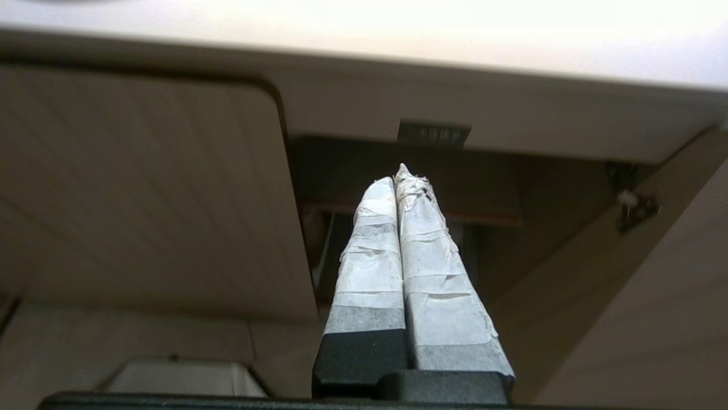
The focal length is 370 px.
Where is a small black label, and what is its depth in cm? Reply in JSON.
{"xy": [433, 134], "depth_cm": 36.0}
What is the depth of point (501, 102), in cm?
31.4
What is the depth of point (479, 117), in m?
0.334
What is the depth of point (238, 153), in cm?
38.6
